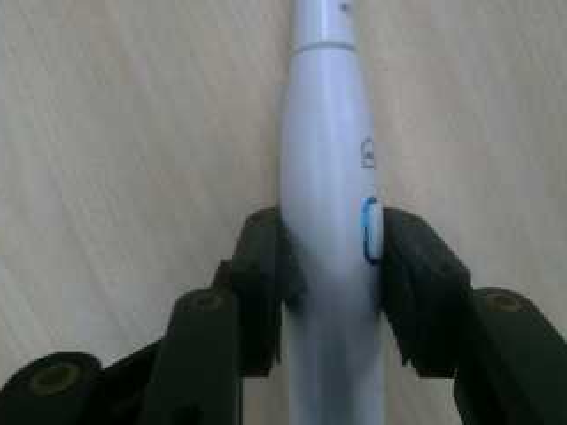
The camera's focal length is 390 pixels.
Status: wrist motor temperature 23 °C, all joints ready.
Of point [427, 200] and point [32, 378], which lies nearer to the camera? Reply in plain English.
Point [32, 378] is in front.
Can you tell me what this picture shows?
A black two-fingered gripper is holding a smooth white handle, which looks like an electric toothbrush, above a light wood-grain surface.
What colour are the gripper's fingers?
The gripper's fingers are black.
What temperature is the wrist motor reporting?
23 °C
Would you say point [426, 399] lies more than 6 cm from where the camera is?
Yes.
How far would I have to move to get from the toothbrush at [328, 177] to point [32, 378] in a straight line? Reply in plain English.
About 6.2 cm.
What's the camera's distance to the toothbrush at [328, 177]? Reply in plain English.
It's roughly 8.3 cm from the lens.
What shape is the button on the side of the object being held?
The button is a long, narrow oval.
